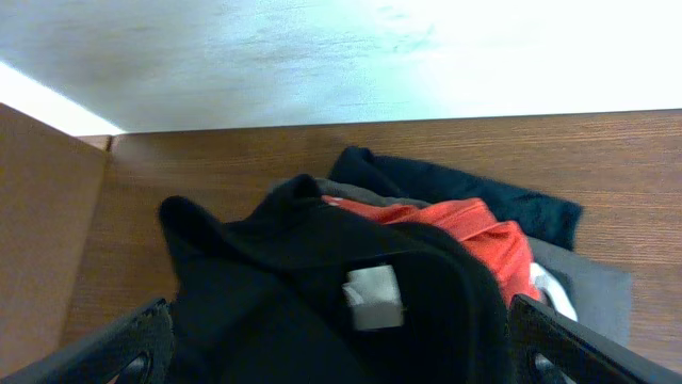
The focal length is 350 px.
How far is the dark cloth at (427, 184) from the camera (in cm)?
32.0
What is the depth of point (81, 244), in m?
0.427
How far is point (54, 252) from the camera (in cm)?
39.8
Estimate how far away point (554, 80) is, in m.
0.306
